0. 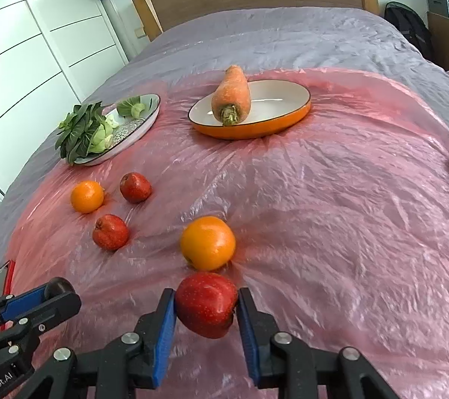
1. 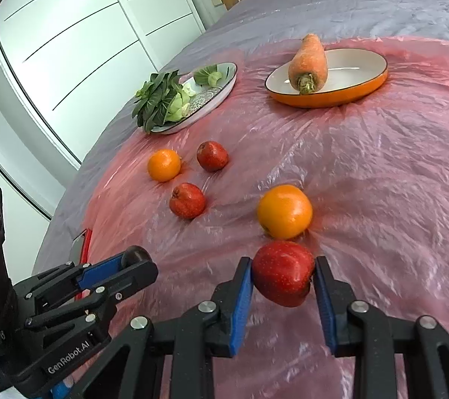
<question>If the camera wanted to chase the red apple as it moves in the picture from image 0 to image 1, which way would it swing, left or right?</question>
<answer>right</answer>
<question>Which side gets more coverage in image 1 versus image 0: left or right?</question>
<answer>left</answer>
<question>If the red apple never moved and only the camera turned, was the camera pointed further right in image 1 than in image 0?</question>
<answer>no</answer>
